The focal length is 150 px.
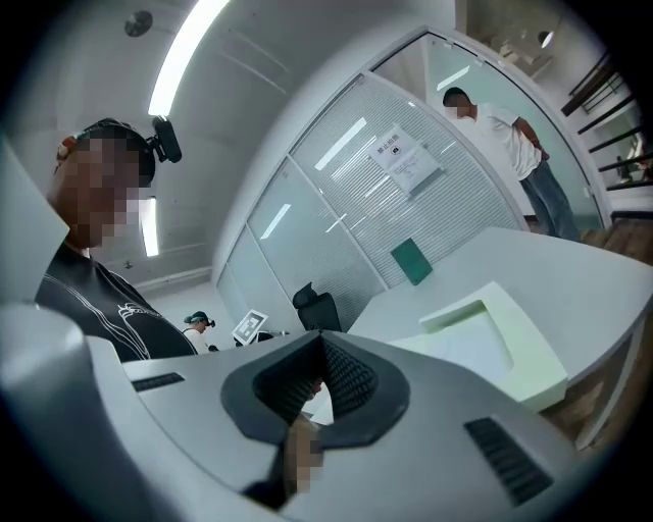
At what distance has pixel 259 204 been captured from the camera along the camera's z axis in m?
1.776

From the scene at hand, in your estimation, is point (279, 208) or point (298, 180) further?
point (279, 208)

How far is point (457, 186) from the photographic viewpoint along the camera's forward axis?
2.559 feet

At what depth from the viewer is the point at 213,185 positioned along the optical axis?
2.266 meters

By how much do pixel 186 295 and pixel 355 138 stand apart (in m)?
3.995

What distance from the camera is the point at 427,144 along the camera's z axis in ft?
2.655

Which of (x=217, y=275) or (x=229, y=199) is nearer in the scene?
(x=229, y=199)

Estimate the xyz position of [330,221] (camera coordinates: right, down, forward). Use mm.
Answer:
(43, -315, 1325)

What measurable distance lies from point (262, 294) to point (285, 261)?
74.7 centimetres

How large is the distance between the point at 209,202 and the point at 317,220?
2.492 m

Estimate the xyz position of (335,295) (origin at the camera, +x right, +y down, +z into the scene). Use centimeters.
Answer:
(9.5, 35.5, 144.1)

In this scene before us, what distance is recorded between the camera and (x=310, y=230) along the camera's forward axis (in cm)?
145.2

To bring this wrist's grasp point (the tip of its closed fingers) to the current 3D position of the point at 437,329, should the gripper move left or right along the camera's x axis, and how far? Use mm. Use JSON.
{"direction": "right", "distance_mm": 330}

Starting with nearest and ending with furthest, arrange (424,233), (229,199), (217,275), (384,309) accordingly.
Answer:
(384,309)
(424,233)
(229,199)
(217,275)

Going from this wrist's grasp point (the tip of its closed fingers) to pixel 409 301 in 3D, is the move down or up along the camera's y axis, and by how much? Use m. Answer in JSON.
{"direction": "down", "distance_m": 0.167}

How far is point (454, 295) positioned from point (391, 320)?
0.984 feet

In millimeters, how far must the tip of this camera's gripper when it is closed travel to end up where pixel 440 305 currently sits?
591

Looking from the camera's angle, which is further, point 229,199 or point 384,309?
point 229,199

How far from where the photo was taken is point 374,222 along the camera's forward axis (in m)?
1.130

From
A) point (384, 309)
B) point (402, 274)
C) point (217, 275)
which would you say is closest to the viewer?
point (384, 309)

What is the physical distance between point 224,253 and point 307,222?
1.921 m

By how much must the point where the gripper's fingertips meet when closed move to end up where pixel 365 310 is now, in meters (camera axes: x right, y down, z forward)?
(0.294, 0.320, 0.937)

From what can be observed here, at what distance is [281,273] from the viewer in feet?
5.847

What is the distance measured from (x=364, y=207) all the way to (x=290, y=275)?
42.23 inches

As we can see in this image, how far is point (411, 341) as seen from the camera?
0.414 m

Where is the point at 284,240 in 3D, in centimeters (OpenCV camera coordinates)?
(-44.9, -19.4, 165.7)

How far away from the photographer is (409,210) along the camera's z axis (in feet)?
3.226
